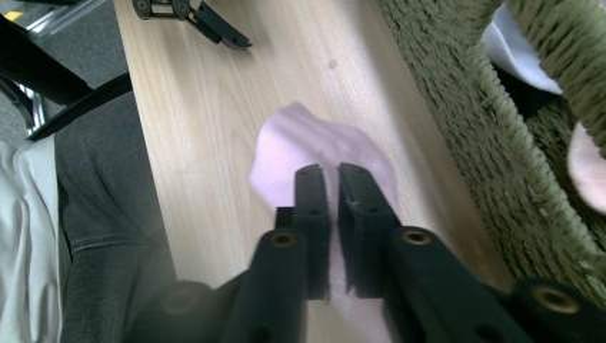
Looking from the camera, how much further away is point (235,217) than point (393,230)?
134mm
Compute the depth of point (580,149) in camera coordinates.
140mm
Do you think point (109,33) or point (77,209) is closer to the camera?
Point (77,209)
How far does point (62,16) lie from the point of view of this shot?
1256mm
Point (230,113) is how far from the camera?
221mm
Kindly provide the distance between point (580,149) and point (230,113).
198mm
